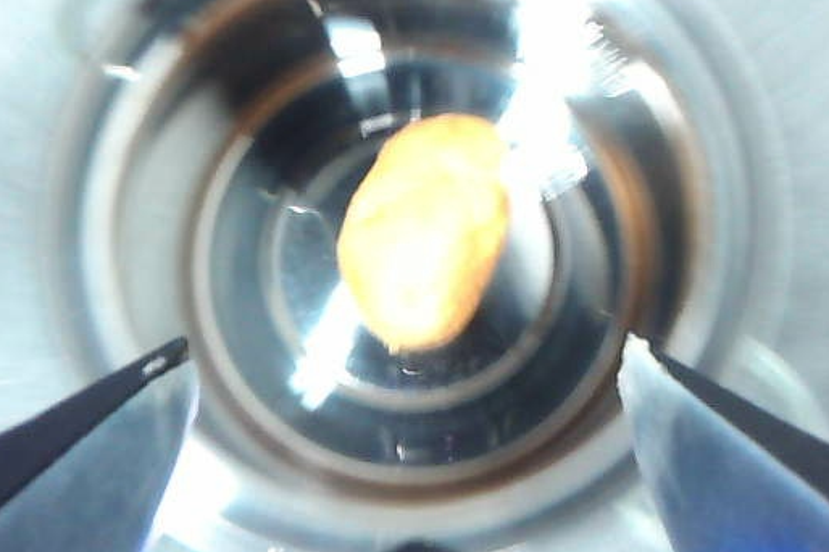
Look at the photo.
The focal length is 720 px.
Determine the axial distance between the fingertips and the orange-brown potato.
4.9in.
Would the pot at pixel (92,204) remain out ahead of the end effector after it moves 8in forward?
No.
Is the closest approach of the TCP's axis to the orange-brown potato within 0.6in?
No.
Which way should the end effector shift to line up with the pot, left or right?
Left.
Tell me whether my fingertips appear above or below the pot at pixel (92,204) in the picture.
Below.
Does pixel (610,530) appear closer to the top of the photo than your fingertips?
No.
